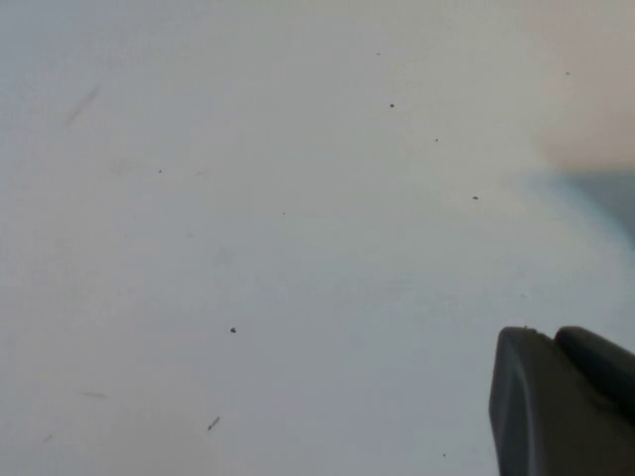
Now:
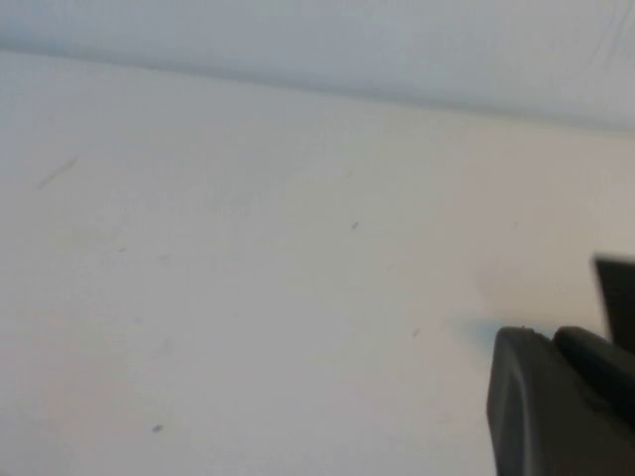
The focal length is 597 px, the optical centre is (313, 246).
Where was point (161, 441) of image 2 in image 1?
[211, 355]
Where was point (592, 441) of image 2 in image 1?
on the gripper
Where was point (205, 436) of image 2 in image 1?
[253, 346]
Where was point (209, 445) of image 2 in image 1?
[258, 354]
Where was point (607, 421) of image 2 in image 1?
on the gripper
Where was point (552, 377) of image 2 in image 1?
on the gripper
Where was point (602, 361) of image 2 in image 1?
on the gripper
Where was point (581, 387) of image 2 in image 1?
on the gripper
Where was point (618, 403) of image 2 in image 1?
on the gripper
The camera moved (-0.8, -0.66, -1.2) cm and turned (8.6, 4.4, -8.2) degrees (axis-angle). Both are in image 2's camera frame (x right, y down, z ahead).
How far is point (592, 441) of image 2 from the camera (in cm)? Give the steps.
Same point in image 1: it moves with the camera, so can't triangulate
Estimated depth ≈ 6.8 cm
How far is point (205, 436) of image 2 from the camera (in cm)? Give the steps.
Same point in image 1: (253, 346)
Lens distortion: small
With the camera's turn undone = (253, 346) rotated by (-8.6, -4.4, 8.2) degrees = (182, 429)
Shift in x = 182 − 205 = -23 px
Pixels from centre = 182 − 313 = -131 px
Depth = (focal length × move right − pixels from centre × move ahead) / shift = (597 × (-0.8) − (-131) × (-1.2)) / (-23) = (-477.6 − 157.2) / (-23) = -634.8 / (-23) = 27.6 cm
